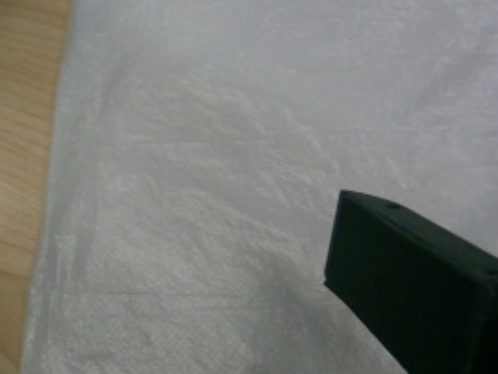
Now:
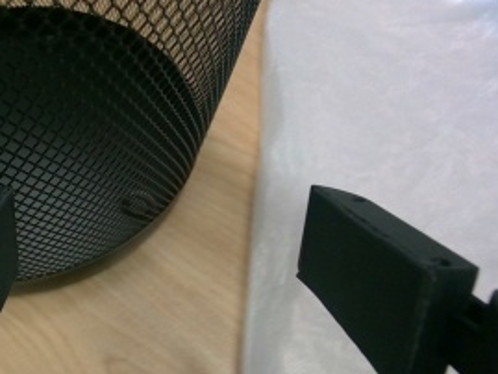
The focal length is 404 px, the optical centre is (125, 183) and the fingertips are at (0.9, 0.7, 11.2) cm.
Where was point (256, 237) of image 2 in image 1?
[66, 56]
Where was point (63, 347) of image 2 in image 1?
out of view
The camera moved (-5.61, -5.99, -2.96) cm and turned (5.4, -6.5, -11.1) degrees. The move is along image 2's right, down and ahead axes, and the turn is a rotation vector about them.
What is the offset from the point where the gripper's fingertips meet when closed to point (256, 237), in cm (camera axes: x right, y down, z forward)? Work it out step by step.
Match in image 1: (66, 56)
Lens distortion: small
Corrected for the turn = (66, 56) rotated by (-5.4, 6.5, 11.1) degrees = (134, 93)
Shift in y = 93 - 237 = -144 px
Pixels from centre = 93 - 183 = -90 px
Depth = (focal length * move down - pixels from centre * move ahead) / shift = (404 * (-5.99) - (-90) * (-2.96)) / (-144) = (-2419.96 - 266.4) / (-144) = -2686.36 / (-144) = 18.7 cm
Right of the camera = (x - centre x) * depth / focal length = (256 - 125) * 18.7 / 404 = 6.1 cm
Down from the camera = (y - centre y) * depth / focal length = (237 - 183) * 18.7 / 404 = 2.5 cm
Offset = (right, down, depth) - fingertips = (6.1, 2.5, 18.7) - (0.9, 0.7, 11.2) = (5.2, 1.8, 7.5) cm
Would the fingertips close on that exact spot? no
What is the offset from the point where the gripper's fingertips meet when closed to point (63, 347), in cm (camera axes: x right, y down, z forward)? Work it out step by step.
Match in image 1: out of view, so can't triangulate
Depth ≈ 16.2 cm
Right of the camera = (x - centre x) * depth / focal length = (63 - 125) * 16.2 / 404 = -2.5 cm
Down from the camera = (y - centre y) * depth / focal length = (347 - 183) * 16.2 / 404 = 6.6 cm
Offset = (right, down, depth) - fingertips = (-2.5, 6.6, 16.2) - (0.9, 0.7, 11.2) = (-3.4, 5.9, 5.0) cm
Would the fingertips close on that exact spot? no
